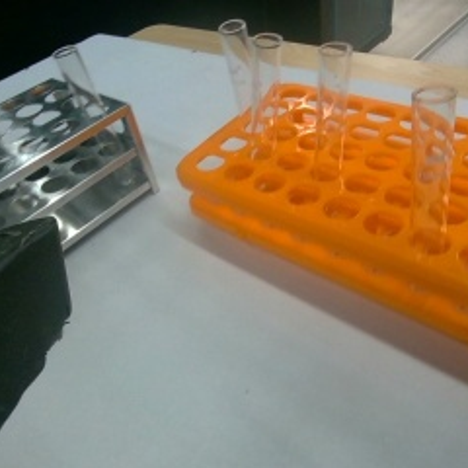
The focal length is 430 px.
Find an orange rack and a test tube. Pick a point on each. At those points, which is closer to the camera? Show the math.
Orange rack: pixel (316, 209), depth ~ 21.5 cm
Test tube: pixel (433, 98), depth ~ 15.2 cm
Depths: 15.2 < 21.5
Closer: test tube
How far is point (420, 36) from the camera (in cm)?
205.4
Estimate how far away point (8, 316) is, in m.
0.067
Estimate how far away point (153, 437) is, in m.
0.193
